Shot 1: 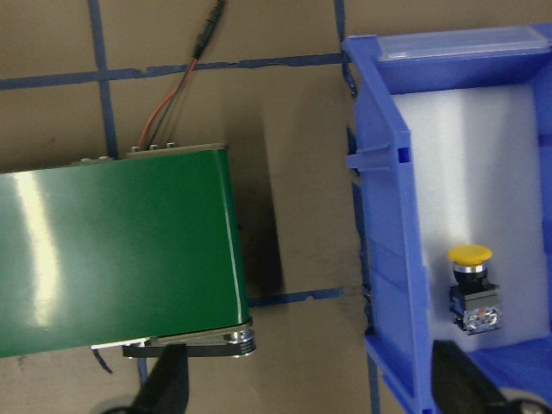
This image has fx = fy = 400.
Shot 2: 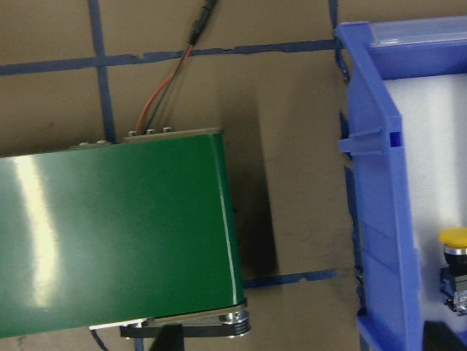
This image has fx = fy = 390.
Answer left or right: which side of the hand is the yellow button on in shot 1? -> right
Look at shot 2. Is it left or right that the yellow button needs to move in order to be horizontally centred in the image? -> left
